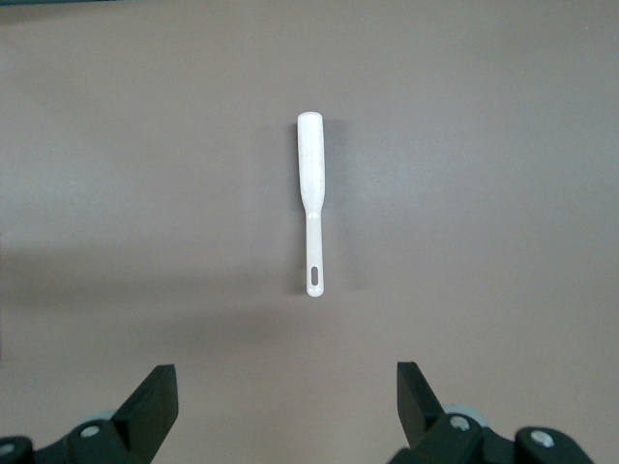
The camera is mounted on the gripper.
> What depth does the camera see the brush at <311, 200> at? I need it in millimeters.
566 millimeters
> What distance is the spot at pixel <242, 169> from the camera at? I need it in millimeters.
614 millimeters
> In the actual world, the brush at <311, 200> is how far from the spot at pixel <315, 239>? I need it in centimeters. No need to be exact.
6 centimeters
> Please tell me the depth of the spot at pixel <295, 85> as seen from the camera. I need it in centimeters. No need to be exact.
61 centimeters
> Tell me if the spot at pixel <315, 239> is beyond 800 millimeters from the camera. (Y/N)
N
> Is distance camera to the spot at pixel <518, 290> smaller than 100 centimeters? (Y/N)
Y
